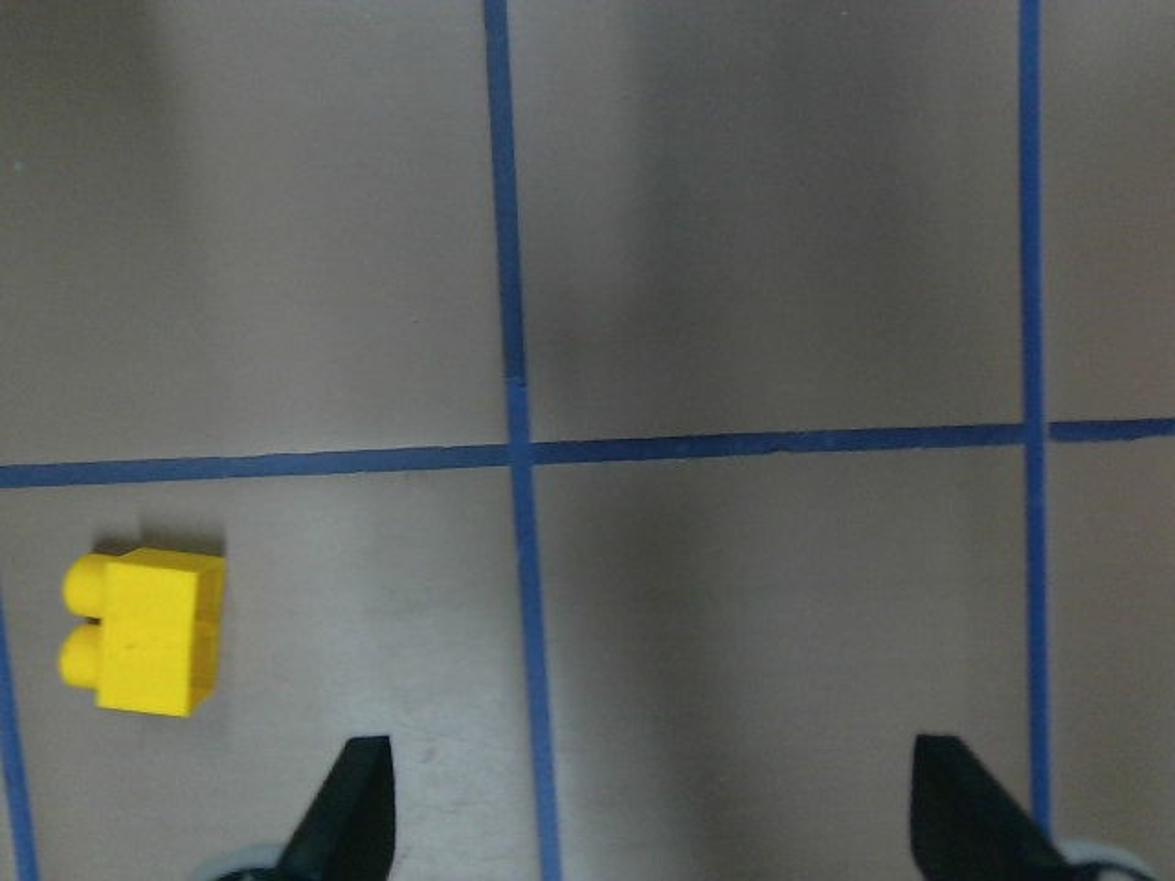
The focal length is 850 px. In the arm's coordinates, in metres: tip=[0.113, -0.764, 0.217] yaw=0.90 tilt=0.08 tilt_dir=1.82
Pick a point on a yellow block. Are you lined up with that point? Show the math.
Yellow block: pixel (147, 630)
Spot straight below the gripper: (600, 549)
Error right in the picture ≈ -0.189 m
Error up in the picture ≈ -0.025 m
Picture right, in the arm's axes = (cos(yaw), sin(yaw)) = (cos(0.90), sin(0.90)) = (0.622, 0.783)
Picture up, in the arm's axes = (-sin(yaw), cos(yaw)) = (-0.783, 0.622)
Move = error right × picture right + error up × picture up = -0.189 × (0.622, 0.783) + (-0.025) × (-0.783, 0.622) = (-0.098, -0.164) m
Target = tip + move = (0.113, -0.764) + (-0.098, -0.164) = (0.015, -0.928) m
Length of the move = √((-0.098)² + (-0.164)²) = 0.191 m
Lined up (within 0.02 m)? 0.191 ≥ 0.02, so no
